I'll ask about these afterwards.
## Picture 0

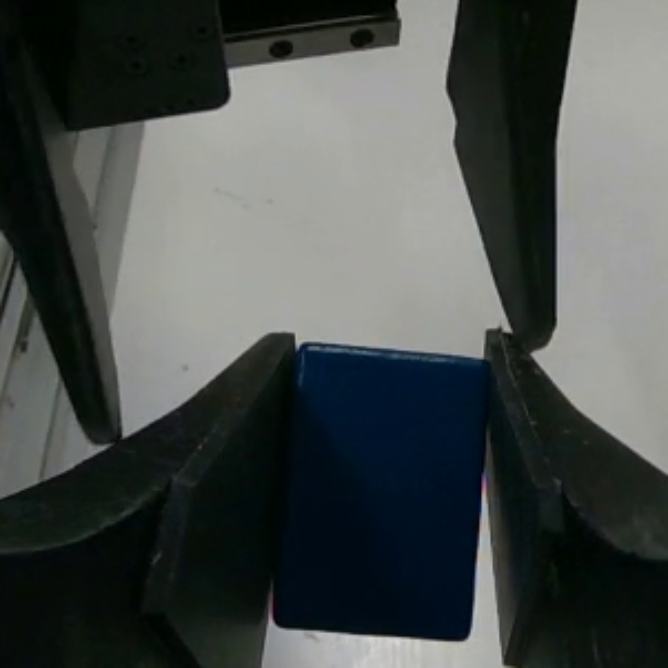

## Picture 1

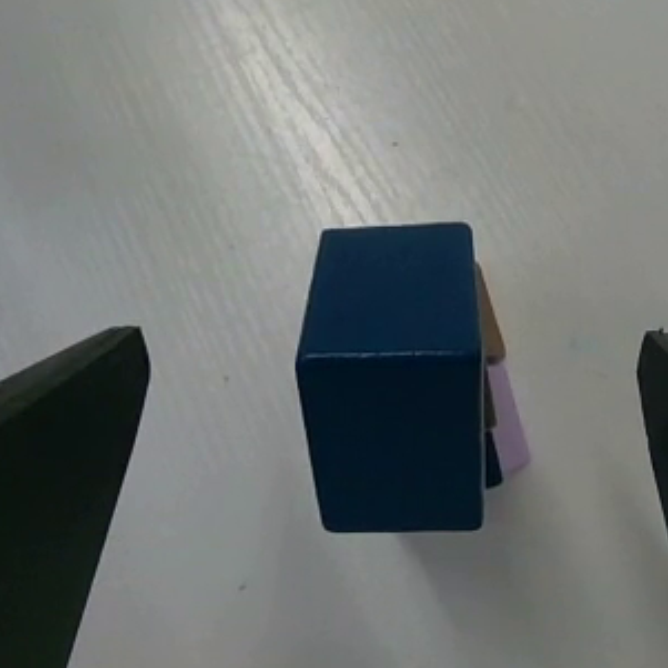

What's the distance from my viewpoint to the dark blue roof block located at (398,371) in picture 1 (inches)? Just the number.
5.4

